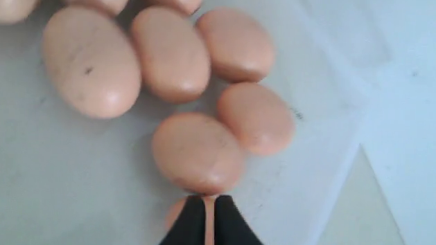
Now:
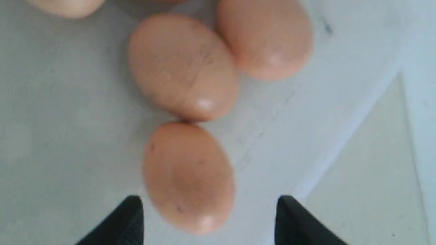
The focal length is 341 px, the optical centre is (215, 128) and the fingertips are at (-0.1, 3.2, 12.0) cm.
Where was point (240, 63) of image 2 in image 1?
[243, 143]
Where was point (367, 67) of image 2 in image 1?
[336, 142]
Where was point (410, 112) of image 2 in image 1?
[379, 177]
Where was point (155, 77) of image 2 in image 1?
[183, 163]
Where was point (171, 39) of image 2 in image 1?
[190, 131]
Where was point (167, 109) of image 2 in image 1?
[192, 187]
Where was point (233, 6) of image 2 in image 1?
[231, 102]
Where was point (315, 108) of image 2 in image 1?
[303, 178]
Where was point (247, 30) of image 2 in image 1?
[244, 118]
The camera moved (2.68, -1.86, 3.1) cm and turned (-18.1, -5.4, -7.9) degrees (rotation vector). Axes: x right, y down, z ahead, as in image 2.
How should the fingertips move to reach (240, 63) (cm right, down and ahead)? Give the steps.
Same point in image 1: (243, 143)
Lens distortion: small
Without the rotation = (243, 143) rotated by (18.1, 5.4, 7.9) degrees = (283, 39)
Parallax in x = 283 - 240 = 43 px
Pixels from centre = 283 - 215 = 68 px
Depth = (focal length * move right - pixels from centre * move ahead) / parallax = (341 * 2.68 - 68 * 3.1) / 43 = (913.88 - 210.8) / 43 = 703.08 / 43 = 16.4 cm
Right of the camera = (x - centre x) * depth / focal length = (240 - 215) * 16.4 / 341 = 1.2 cm
Down from the camera = (y - centre y) * depth / focal length = (63 - 128) * 16.4 / 341 = -3.1 cm
From the fingertips = (right, down, depth) - fingertips = (1.2, -3.1, 16.4) - (-0.1, 3.2, 12.0) = (1.3, -6.3, 4.4) cm
Between the fingers? no
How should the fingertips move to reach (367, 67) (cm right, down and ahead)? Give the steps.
Same point in image 1: (336, 142)
Lens distortion: small
Without the rotation = (336, 142) rotated by (18.1, 5.4, 7.9) degrees = (382, 51)
Parallax in y = 51 - 67 = -16 px
Pixels from centre = 51 - 128 = -77 px
Depth = (focal length * move down - pixels from centre * move ahead) / parallax = (341 * (-1.86) - (-77) * 3.1) / (-16) = (-634.26 - (-238.7)) / (-16) = -395.56 / (-16) = 24.7 cm
Right of the camera = (x - centre x) * depth / focal length = (367 - 215) * 24.7 / 341 = 11.0 cm
Down from the camera = (y - centre y) * depth / focal length = (67 - 128) * 24.7 / 341 = -4.4 cm
From the fingertips = (right, down, depth) - fingertips = (11.0, -4.4, 24.7) - (-0.1, 3.2, 12.0) = (11.1, -7.6, 12.7) cm
Between the fingers? no
